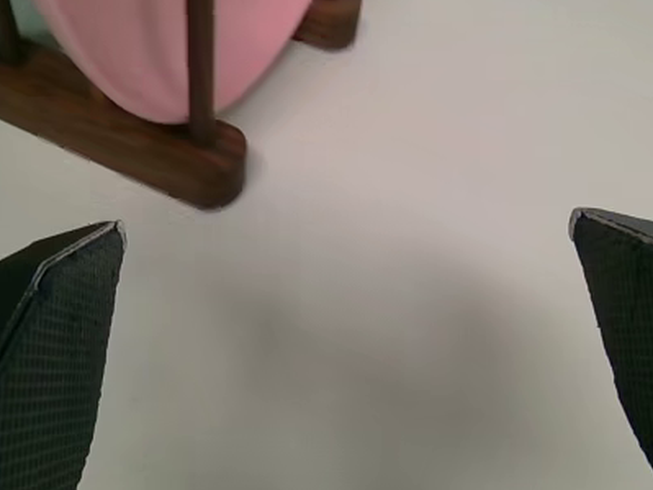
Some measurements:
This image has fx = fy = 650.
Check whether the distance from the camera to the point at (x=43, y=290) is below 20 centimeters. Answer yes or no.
yes

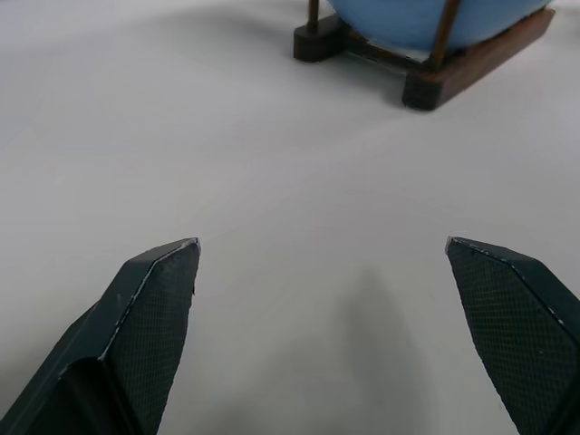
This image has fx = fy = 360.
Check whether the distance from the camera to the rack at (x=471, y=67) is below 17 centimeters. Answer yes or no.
no

